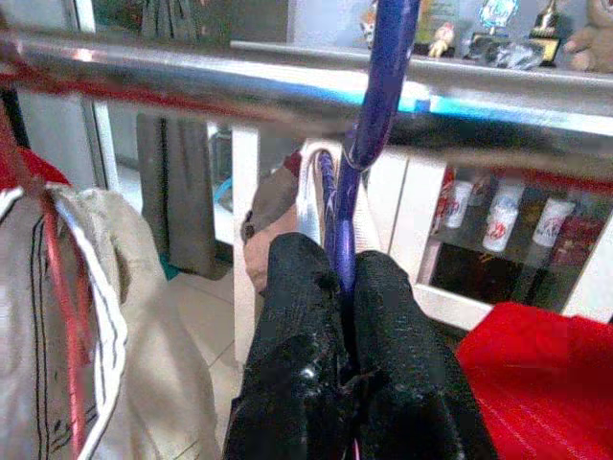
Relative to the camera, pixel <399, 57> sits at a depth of 6.2 cm.
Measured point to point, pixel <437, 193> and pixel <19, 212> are 64.8 cm apart.
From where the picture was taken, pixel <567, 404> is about 17.4 cm away.
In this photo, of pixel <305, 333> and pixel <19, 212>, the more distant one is pixel <19, 212>.
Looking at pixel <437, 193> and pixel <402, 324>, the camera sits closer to pixel <402, 324>.
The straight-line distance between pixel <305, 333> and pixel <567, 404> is 17.8 cm.
